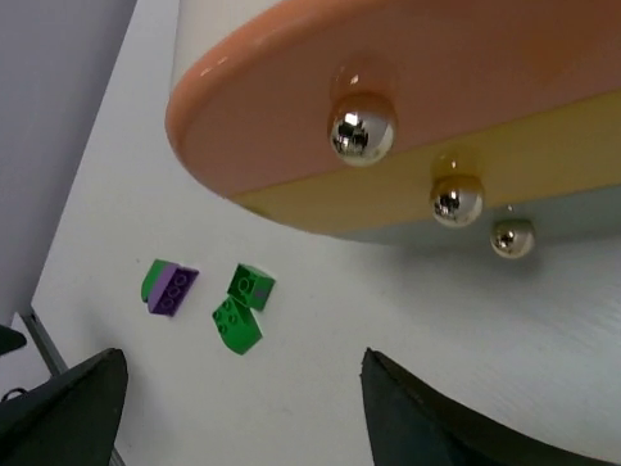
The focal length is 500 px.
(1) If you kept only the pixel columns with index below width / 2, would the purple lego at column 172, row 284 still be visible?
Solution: yes
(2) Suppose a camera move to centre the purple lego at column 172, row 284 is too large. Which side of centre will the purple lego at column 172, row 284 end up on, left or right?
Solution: right
